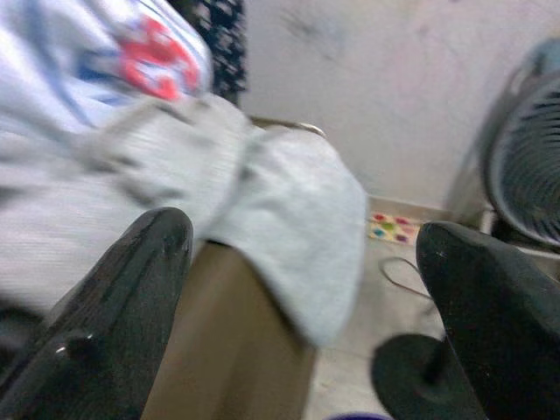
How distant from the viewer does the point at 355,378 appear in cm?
90.9

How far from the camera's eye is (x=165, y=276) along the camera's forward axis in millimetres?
82

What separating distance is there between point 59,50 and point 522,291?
264 mm

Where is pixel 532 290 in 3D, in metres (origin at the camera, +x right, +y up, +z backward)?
(0.045, -0.014, -0.063)

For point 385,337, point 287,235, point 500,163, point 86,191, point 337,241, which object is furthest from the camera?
point 385,337

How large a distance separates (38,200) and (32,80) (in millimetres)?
130

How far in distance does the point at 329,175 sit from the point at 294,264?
0.297 feet

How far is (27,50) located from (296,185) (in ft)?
0.60

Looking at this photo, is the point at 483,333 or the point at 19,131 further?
the point at 19,131

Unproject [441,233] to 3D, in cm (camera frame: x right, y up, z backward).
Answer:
(4.1, -0.6, -9.2)

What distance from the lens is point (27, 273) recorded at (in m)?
0.10

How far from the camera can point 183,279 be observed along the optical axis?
0.10m

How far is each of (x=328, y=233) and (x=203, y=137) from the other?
0.13 metres

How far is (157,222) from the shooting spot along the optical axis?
87 millimetres

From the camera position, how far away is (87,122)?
0.23 m

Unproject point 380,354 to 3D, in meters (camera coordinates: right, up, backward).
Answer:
(0.262, -0.391, -0.954)

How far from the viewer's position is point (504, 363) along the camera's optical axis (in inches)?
2.60

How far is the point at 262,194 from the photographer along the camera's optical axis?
0.24 meters

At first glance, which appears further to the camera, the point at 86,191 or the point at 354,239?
the point at 354,239

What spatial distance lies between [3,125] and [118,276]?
0.18 m

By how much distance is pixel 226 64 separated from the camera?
3.573ft

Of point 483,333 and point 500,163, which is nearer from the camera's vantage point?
point 483,333

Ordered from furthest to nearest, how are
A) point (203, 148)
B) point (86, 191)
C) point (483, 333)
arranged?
point (203, 148) > point (86, 191) > point (483, 333)
